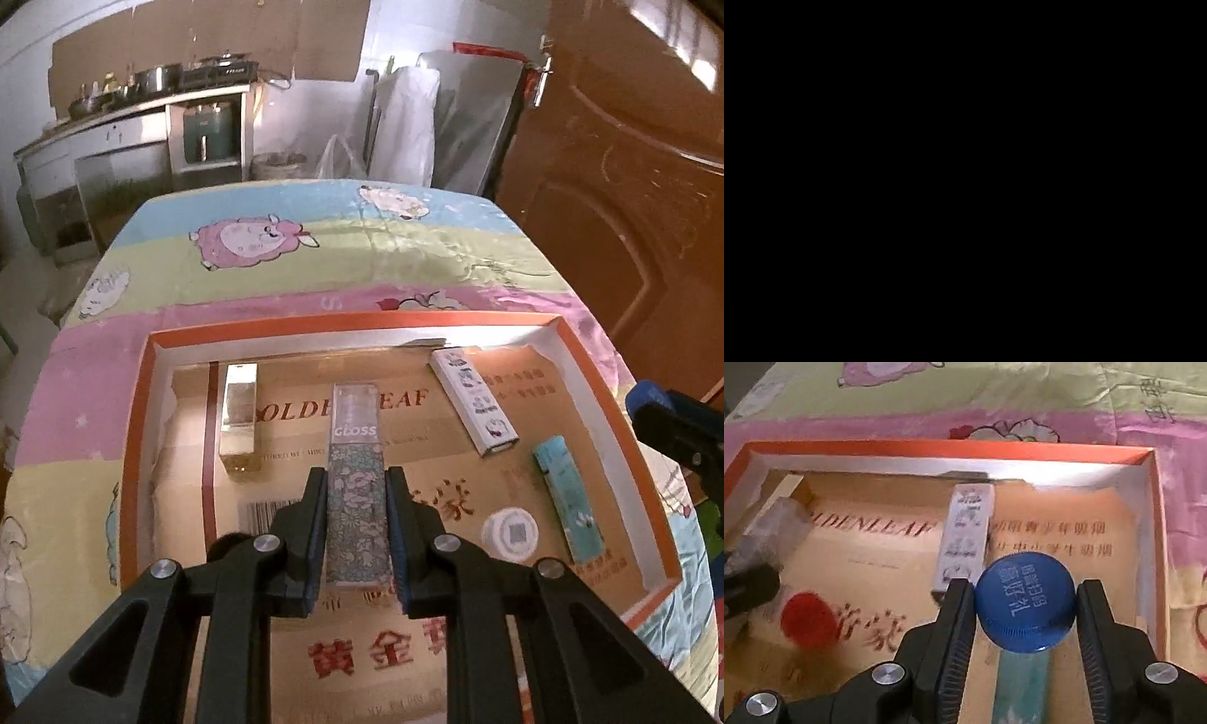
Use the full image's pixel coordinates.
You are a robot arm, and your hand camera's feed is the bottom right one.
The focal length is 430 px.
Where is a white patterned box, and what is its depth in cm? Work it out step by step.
Position in the image: (966, 537)
Edge pixels: (940, 535), (986, 544)
Span in pixels = sqrt((986 - 940)^2 + (544 - 535)^2) = 47 px
True span: about 2.6 cm
Distance from the camera = focal length * true span / span in pixels = 430 * 2.6 / 47 = 23.8 cm
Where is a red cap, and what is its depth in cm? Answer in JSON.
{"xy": [808, 620], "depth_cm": 19.6}
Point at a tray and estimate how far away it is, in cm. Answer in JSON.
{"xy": [1159, 554], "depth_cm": 19.5}
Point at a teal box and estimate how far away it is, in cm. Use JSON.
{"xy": [1020, 721], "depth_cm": 16.1}
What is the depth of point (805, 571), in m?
0.233
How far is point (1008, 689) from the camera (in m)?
0.172
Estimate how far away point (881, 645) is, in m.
0.199
